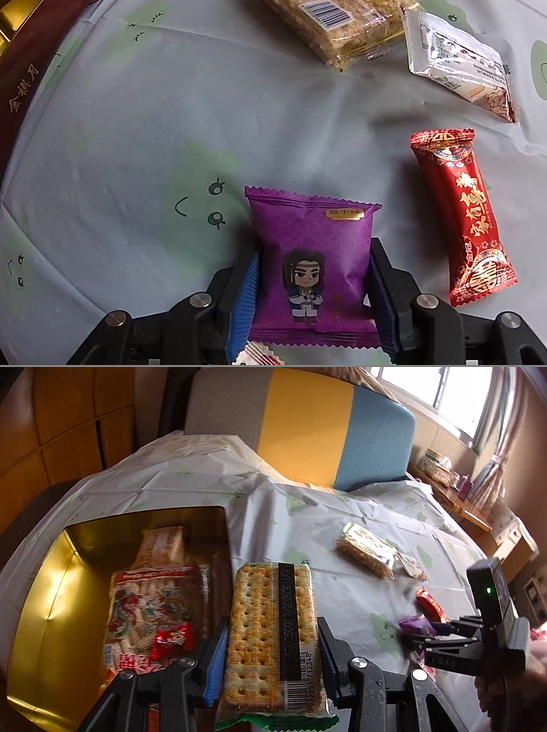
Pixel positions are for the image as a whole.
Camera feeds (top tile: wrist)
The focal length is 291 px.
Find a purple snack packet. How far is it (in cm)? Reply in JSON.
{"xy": [318, 217], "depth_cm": 10.3}
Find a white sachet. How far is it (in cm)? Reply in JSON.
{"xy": [461, 60], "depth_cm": 13.8}
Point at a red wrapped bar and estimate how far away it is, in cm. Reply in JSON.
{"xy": [465, 217], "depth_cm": 11.2}
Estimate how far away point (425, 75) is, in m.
0.132
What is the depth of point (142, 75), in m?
0.153
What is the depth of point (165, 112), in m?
0.144
